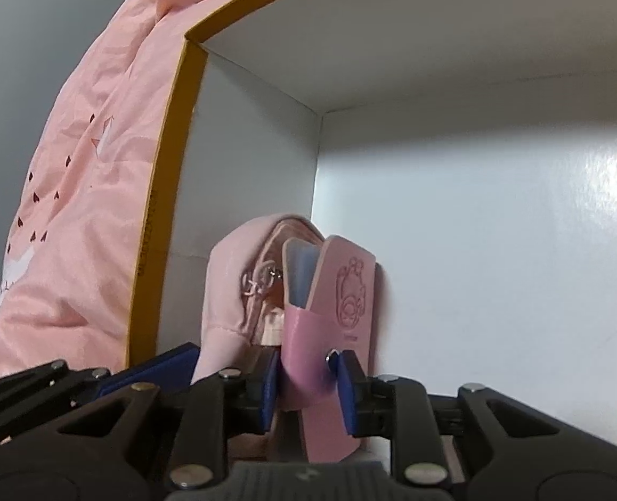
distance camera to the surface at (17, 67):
99.8 centimetres.
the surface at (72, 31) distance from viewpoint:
113.7 centimetres.
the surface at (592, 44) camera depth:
13.3 centimetres.
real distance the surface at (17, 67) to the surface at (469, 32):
147.0 centimetres.
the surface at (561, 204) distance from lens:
16.0 centimetres.
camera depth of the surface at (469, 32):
15.2 centimetres.
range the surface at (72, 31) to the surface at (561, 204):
161.4 centimetres.
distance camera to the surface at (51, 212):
42.2 centimetres.
